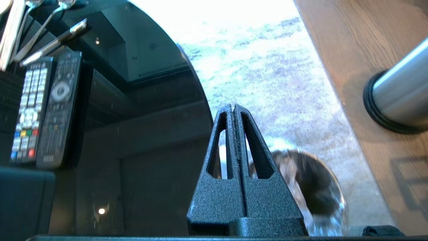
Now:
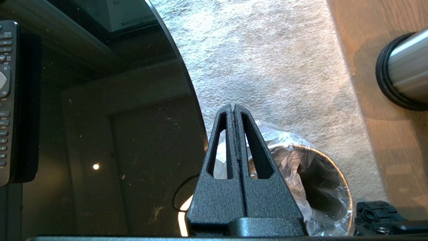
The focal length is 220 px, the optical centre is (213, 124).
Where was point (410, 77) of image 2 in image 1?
[392, 103]
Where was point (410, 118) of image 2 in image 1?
[401, 141]
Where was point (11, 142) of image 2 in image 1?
[67, 134]
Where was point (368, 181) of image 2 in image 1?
[371, 201]
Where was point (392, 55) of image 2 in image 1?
[375, 86]
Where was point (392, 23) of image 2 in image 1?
[371, 62]
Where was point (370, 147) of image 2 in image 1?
[368, 168]
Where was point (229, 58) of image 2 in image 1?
[233, 93]
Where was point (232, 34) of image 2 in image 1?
[236, 73]
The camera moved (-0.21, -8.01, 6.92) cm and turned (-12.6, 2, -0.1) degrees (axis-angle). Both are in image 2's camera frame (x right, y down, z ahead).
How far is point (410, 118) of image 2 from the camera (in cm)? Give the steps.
Same point in image 1: (401, 141)
Lens distortion: small
Corrected for the turn = (401, 141) rotated by (12.6, -2, 0.1) degrees = (389, 93)
Parallax in y = 93 - 118 = -25 px
Pixels from centre = 93 - 124 = -31 px
Depth = (focal length * move down - pixels from centre * move ahead) / parallax = (220 * (-8.01) - (-31) * 6.92) / (-25) = (-1762.2 - (-214.52)) / (-25) = -1547.68 / (-25) = 61.9 cm
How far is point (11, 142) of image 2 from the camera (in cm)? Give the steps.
Same point in image 1: (67, 134)
Lens distortion: small
Corrected for the turn = (67, 134) rotated by (12.6, -2, 0.1) degrees = (53, 85)
Parallax in y = 85 - 142 = -57 px
Pixels from centre = 85 - 124 = -39 px
Depth = (focal length * move down - pixels from centre * move ahead) / parallax = (220 * (-8.01) - (-39) * 6.92) / (-57) = (-1762.2 - (-269.88)) / (-57) = -1492.32 / (-57) = 26.2 cm
